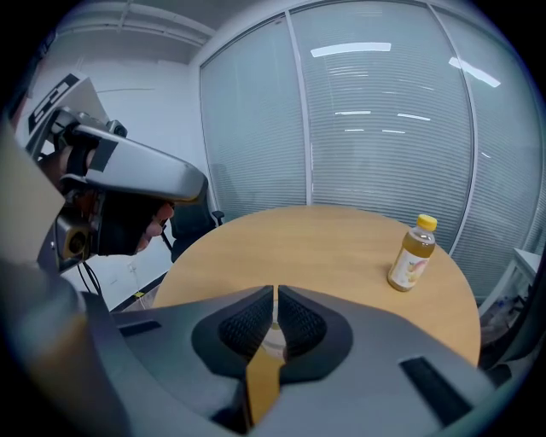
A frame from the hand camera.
What's the depth of the point at column 376, row 164 in this frame? Round it.
58cm.
Need depth of the point at column 222, row 157 from the camera. Round it.
111cm.
Check which of the point at column 252, row 176 and the point at column 279, row 229 is farther from the camera.
The point at column 252, row 176.
From the camera's point of view, is the point at column 366, row 237 or the point at column 302, row 131 farther away?
The point at column 302, row 131.
From where this photo was taken, how far away is the point at column 211, row 123? Round it.
100cm.
Can you measure the point at column 211, row 123 to the point at column 302, row 131? Round it.
94cm.
Roughly how far is the point at column 252, row 176 from the point at column 366, row 237 in the actual scene? Round it.
92cm.
